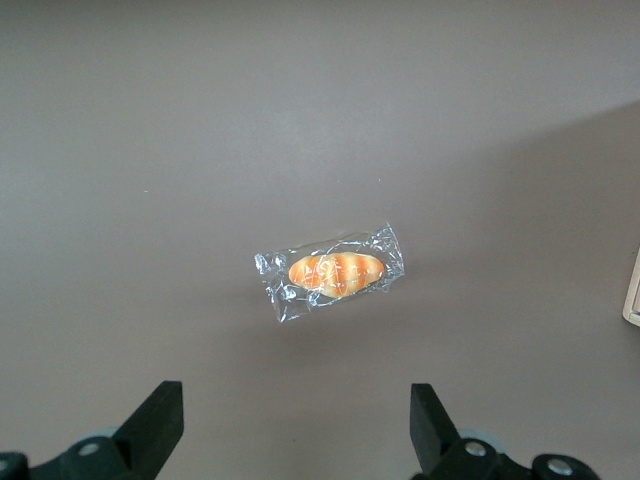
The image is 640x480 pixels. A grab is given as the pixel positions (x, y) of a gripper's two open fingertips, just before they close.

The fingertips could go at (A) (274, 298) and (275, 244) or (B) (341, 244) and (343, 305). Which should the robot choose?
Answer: B

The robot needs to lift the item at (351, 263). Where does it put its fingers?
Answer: [[335, 305], [340, 244]]

